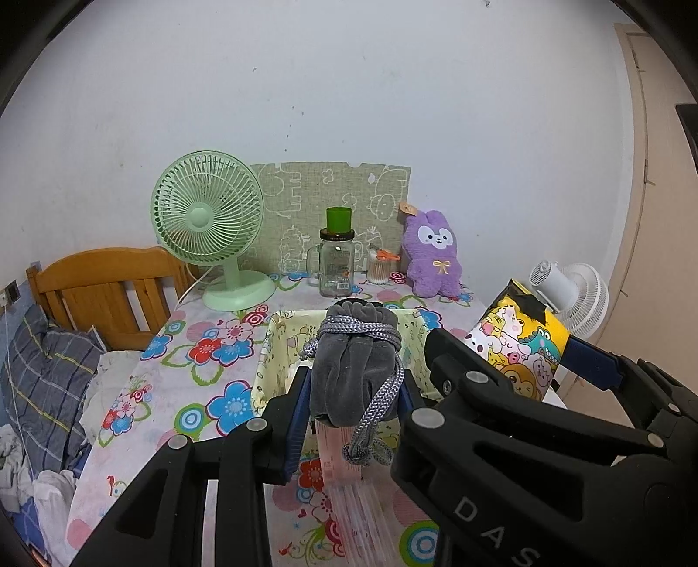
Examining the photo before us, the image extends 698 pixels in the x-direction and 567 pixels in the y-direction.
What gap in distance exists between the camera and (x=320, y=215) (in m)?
0.637

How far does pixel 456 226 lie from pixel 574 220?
547mm

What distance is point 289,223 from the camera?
637mm

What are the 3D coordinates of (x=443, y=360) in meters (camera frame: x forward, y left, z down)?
(0.094, -0.034, 0.020)

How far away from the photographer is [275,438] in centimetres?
6.8

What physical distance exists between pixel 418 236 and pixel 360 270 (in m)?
0.183

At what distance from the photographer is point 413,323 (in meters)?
0.359

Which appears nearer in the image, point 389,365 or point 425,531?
point 389,365

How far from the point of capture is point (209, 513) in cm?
18.5

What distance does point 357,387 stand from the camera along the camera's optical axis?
0.341 feet

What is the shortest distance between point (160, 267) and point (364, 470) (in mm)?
697

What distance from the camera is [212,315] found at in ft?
1.664

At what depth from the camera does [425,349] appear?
0.115 meters

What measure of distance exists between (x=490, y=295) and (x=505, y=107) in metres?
0.608

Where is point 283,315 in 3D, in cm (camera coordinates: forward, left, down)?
(34.1, 8.8, 1.4)

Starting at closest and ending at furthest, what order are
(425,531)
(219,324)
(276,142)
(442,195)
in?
(425,531) → (219,324) → (276,142) → (442,195)

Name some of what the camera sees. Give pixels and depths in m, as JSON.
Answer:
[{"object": "fabric basket", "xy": [274, 344], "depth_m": 0.305}, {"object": "grey drawstring pouch", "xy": [356, 371], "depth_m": 0.108}]

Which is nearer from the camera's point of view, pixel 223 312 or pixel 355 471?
pixel 355 471
